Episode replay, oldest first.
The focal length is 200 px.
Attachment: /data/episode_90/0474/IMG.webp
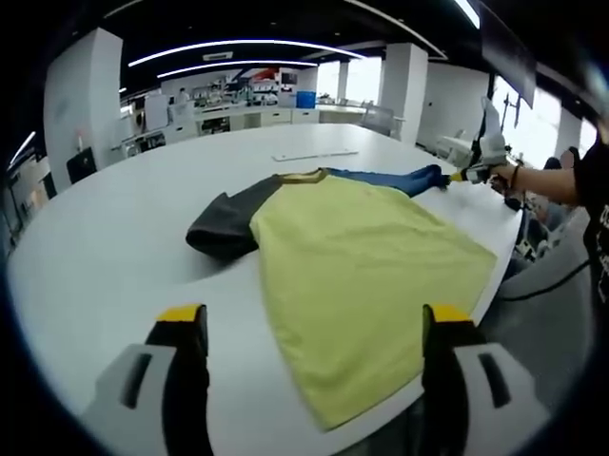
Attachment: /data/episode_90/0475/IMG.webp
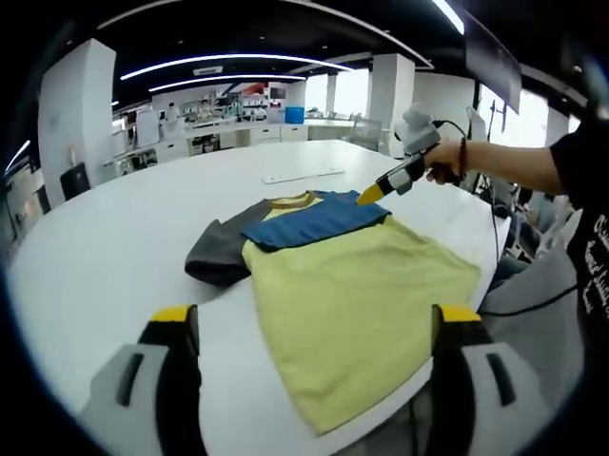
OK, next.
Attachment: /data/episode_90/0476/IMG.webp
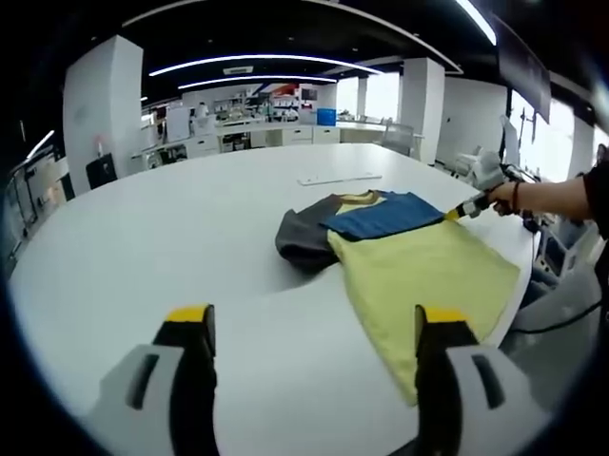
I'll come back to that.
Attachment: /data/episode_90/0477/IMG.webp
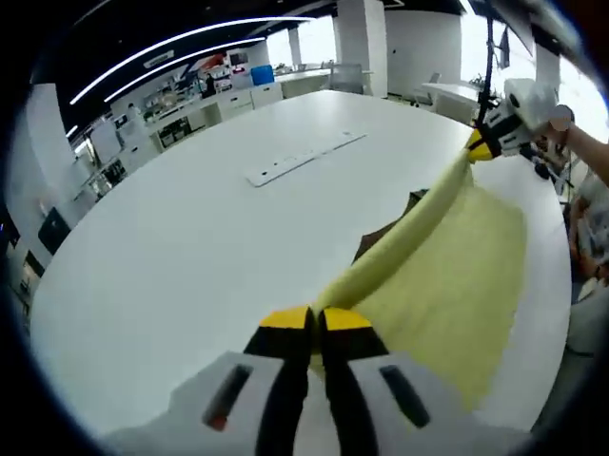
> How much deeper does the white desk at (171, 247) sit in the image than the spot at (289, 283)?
Approximately 0.053 m.
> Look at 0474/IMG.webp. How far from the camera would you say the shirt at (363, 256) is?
Approximately 0.262 m.
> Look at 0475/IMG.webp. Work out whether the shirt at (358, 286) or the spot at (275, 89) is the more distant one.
The spot at (275, 89).
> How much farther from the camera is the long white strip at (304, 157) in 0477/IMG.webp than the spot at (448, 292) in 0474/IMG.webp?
0.173 m.
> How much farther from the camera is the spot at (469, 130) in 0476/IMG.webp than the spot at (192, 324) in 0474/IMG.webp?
3.342 m.
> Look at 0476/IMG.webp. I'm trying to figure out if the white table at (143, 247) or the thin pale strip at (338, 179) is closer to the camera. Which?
The white table.
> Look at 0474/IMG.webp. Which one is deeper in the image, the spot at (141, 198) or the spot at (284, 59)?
The spot at (284, 59).
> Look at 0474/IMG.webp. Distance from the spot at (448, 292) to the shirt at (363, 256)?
Approximately 0.134 m.
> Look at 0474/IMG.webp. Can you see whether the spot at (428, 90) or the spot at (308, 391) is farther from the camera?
The spot at (428, 90).
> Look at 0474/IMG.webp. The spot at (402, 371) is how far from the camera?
Approximately 0.138 m.
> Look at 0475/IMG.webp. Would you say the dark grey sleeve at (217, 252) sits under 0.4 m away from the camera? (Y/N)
Y.
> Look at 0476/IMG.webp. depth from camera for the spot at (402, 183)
Approximately 0.625 m.
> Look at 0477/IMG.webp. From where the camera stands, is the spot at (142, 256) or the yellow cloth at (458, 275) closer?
The yellow cloth at (458, 275).
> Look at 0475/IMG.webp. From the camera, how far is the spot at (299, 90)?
Approximately 6.258 m.
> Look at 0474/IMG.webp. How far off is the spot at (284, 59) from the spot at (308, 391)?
Approximately 7.798 m.
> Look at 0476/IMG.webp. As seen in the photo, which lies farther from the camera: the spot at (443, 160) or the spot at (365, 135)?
The spot at (443, 160).
